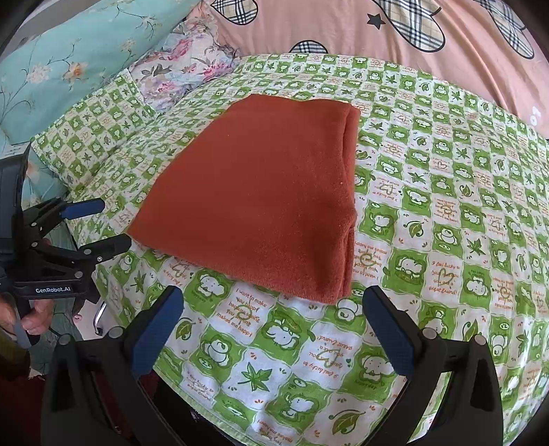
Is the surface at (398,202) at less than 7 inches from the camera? No.
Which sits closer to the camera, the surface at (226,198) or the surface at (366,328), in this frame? The surface at (366,328).
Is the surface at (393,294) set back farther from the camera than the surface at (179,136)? No.
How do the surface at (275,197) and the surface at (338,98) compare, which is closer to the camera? The surface at (275,197).
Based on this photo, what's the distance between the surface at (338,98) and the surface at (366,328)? Approx. 15.7 inches.
